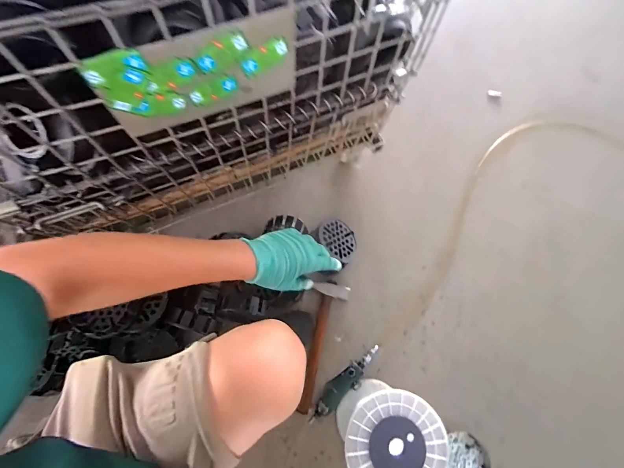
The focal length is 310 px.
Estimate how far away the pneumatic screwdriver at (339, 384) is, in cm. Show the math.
Opposite edges: (374, 345), (312, 423)
True size across the view ~ 25.5 cm
Apparent size = sqrt((374 - 312)**2 + (423 - 345)**2) = 100 px
Depth = focal length * true size / apparent size = 310 * 25.5 / 100 = 79.0 cm
